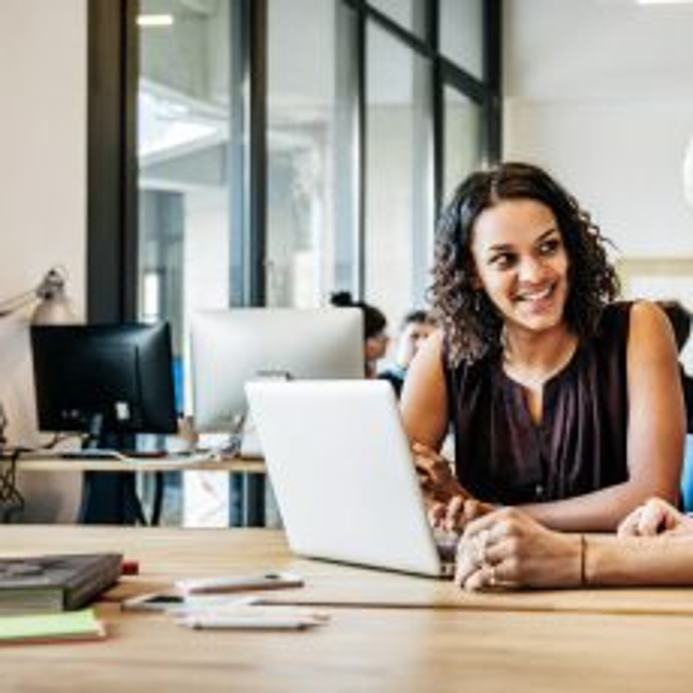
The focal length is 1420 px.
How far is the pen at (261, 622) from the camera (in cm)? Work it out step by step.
Edges: (181, 622), (322, 623)
True span across the line of sight ~ 13.7 cm
Span in pixels = sqrt((322 - 181)**2 + (623 - 622)**2) = 141 px
Depth = focal length * true span / span in pixels = 1420 * 13.7 / 141 = 138.0 cm
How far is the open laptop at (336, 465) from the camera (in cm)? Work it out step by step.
Edges: (245, 385), (451, 572)
True span across the line of sight ~ 33.2 cm
Span in pixels = sqrt((451 - 245)**2 + (572 - 385)**2) = 278 px
Depth = focal length * true span / span in pixels = 1420 * 33.2 / 278 = 169.6 cm
